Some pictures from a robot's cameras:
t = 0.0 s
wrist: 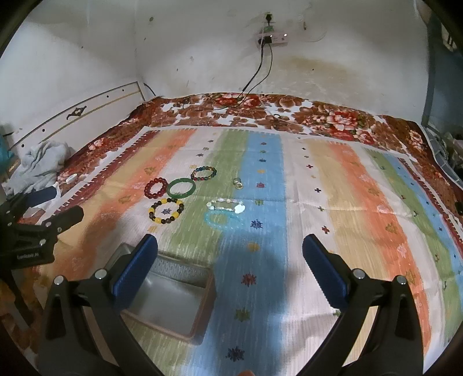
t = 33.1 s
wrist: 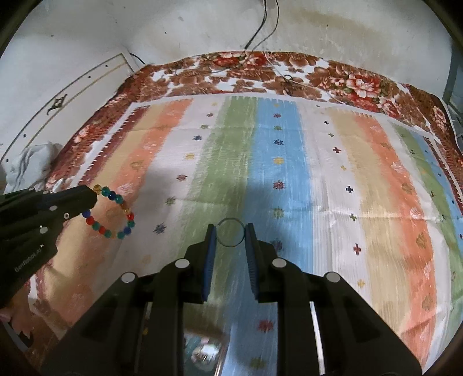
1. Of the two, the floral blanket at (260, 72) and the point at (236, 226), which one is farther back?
floral blanket at (260, 72)
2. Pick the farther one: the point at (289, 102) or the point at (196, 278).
point at (289, 102)
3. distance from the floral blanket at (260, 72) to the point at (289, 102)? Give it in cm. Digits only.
28.0
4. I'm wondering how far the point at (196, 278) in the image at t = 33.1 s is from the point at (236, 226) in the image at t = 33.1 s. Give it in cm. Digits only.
20.1
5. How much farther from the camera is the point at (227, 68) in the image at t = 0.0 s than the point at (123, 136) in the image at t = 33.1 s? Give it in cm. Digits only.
44.5
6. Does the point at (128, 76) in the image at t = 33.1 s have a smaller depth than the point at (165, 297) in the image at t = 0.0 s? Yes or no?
no
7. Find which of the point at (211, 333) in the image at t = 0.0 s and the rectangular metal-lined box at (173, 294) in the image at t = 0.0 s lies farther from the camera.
rectangular metal-lined box at (173, 294) in the image at t = 0.0 s
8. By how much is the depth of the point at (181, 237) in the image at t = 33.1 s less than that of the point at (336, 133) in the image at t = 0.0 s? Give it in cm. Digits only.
44.9
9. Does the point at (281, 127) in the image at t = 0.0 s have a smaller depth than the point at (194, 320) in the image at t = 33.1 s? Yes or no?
no
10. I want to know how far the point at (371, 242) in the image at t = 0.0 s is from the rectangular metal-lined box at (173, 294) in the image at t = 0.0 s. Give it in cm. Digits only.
37.6
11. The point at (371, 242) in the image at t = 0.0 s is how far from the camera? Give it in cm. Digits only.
26.6
